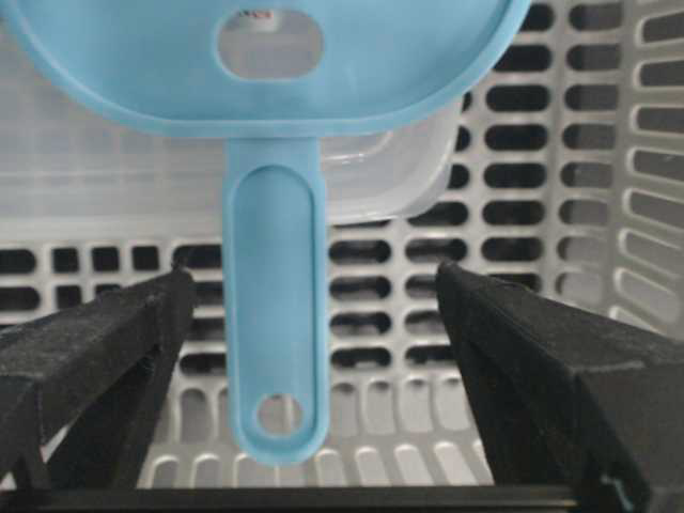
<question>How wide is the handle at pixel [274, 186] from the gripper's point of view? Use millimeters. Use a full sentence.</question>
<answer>From the image, the width of the handle at pixel [274, 186] is estimated at 25 millimeters.</answer>
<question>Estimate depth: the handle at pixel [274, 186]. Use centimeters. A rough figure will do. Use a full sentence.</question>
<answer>From the lens, the handle at pixel [274, 186] is about 16 centimeters away.</answer>
